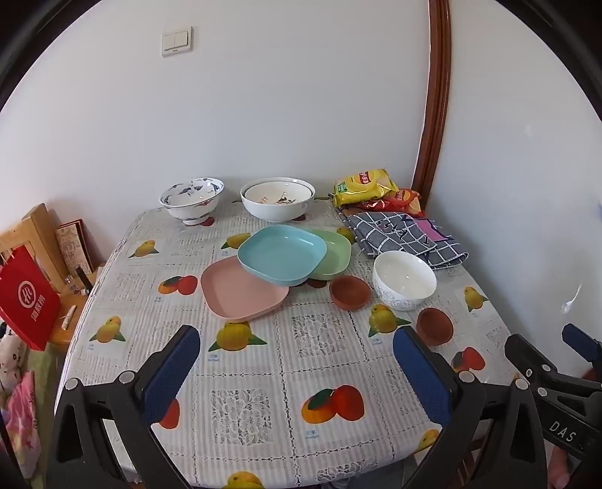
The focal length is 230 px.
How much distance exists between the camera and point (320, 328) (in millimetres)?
353

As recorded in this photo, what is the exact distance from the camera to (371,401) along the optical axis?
0.856ft

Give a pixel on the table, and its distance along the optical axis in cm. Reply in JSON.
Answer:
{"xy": [263, 376], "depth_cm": 28.7}

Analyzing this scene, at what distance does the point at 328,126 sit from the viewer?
1.997 ft

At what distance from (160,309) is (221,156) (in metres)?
0.47

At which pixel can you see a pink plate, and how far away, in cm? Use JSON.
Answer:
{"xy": [241, 293], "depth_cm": 39.4}

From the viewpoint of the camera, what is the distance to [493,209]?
46.6 cm

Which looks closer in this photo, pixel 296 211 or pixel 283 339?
pixel 283 339

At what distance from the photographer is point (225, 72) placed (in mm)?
454

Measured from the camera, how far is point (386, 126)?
62.6 cm

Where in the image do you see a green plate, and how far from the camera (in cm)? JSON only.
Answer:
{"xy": [333, 255], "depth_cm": 49.1}

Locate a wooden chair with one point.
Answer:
(38, 240)

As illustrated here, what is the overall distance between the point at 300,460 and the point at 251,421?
8.0cm

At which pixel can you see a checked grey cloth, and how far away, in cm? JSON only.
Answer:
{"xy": [406, 234], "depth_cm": 52.1}

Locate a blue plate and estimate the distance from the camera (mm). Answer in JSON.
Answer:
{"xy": [282, 253], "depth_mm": 435}

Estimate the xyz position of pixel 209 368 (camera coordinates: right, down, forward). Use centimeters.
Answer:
(-12.5, 15.1, 28.7)

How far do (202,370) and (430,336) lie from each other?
349 mm

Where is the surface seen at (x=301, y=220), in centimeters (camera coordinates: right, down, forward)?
(1.1, -10.9, 60.1)

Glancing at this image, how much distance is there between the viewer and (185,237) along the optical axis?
20.57 inches

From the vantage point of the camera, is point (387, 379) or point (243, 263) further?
point (243, 263)

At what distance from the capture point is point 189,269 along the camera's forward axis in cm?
44.0

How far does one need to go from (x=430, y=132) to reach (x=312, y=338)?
761 mm

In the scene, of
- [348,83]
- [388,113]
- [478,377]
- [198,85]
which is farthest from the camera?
[388,113]
